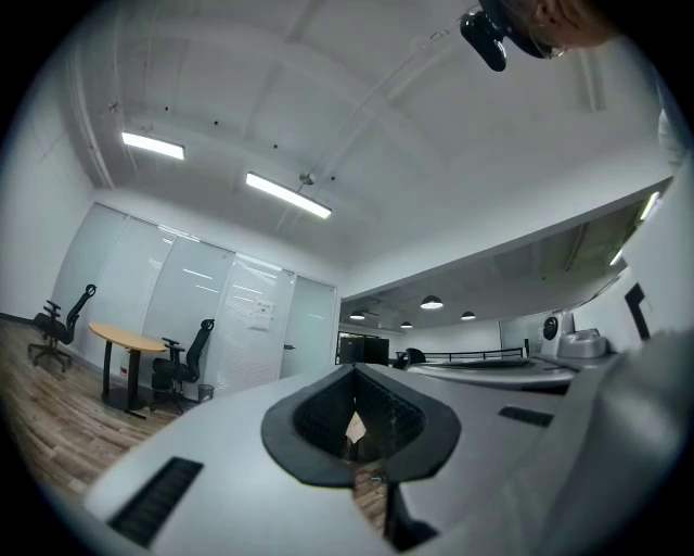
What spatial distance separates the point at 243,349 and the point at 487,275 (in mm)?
6090

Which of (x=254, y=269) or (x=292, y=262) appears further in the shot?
(x=292, y=262)

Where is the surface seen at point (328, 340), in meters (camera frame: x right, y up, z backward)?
(-0.412, -1.144, -3.018)

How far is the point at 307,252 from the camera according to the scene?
3232 millimetres

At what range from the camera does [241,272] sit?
236.2 centimetres

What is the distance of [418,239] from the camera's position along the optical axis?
7.532 ft

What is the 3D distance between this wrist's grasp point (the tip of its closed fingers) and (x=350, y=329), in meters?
6.260

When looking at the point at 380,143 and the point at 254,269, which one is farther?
the point at 254,269

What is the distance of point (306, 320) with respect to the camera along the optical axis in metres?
2.863

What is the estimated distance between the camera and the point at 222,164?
1999 mm

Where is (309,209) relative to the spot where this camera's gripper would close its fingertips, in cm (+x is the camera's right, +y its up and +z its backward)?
(-54.5, 101.8, -195.5)

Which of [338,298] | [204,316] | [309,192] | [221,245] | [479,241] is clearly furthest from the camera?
[338,298]

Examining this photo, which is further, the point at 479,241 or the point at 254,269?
the point at 254,269

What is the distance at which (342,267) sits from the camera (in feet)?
11.986

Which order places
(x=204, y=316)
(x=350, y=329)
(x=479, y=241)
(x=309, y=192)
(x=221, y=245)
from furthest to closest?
(x=350, y=329) > (x=309, y=192) > (x=221, y=245) > (x=204, y=316) > (x=479, y=241)

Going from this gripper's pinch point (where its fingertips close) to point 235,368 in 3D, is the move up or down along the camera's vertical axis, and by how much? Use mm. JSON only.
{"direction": "down", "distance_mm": 1213}

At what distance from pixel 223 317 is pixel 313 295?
159.0 centimetres

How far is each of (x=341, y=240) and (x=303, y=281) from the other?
1.433 m

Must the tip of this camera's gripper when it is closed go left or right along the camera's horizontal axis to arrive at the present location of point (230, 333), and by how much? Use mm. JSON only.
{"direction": "left", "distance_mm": 1740}

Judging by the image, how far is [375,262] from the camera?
295.4cm

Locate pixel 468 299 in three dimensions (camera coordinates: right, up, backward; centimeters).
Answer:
(438.1, -67.6, -522.5)

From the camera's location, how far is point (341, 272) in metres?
3.600

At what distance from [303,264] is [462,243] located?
2.650 m

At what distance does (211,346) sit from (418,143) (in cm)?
409.7

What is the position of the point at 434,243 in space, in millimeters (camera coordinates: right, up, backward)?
(1145, 500, -2044)

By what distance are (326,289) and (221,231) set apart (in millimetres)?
2216

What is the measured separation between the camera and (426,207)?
2.301m
